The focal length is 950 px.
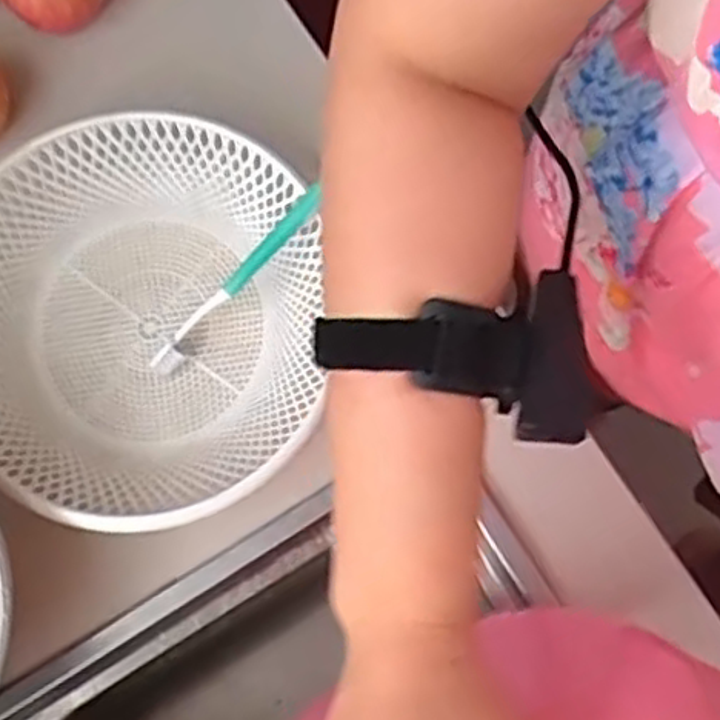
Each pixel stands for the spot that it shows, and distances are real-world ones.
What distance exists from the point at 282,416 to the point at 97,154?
0.702ft

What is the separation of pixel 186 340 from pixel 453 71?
1.035ft

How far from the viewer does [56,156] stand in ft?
2.021

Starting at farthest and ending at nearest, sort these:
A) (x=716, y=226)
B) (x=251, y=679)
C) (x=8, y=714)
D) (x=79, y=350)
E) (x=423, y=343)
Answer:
1. (x=251, y=679)
2. (x=79, y=350)
3. (x=8, y=714)
4. (x=716, y=226)
5. (x=423, y=343)

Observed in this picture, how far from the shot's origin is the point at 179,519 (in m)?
0.552

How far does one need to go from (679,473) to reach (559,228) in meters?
0.890

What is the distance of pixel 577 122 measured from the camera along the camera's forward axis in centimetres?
53.2

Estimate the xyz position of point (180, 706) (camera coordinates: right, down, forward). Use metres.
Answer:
(-0.146, 0.282, 0.760)

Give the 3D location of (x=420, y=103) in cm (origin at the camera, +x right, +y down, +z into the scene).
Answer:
(2.3, -9.6, 35.9)

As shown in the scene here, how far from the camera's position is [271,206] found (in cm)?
62.0

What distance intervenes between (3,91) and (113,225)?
11.0 cm

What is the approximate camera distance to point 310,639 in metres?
0.780

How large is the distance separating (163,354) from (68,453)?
0.086m

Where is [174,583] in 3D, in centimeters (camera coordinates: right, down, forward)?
(-11.6, 14.0, 58.7)

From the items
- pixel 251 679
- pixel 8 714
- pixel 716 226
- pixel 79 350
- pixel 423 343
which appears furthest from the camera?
pixel 251 679

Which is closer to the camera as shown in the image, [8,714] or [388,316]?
[388,316]

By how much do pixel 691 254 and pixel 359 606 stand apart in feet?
0.806

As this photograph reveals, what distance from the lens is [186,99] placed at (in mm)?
715

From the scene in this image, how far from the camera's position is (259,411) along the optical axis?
23.97 inches

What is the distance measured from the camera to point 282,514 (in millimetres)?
597

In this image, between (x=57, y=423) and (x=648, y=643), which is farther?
(x=57, y=423)

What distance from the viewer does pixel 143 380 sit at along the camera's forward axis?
61.5 cm

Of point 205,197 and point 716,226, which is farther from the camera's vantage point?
point 205,197
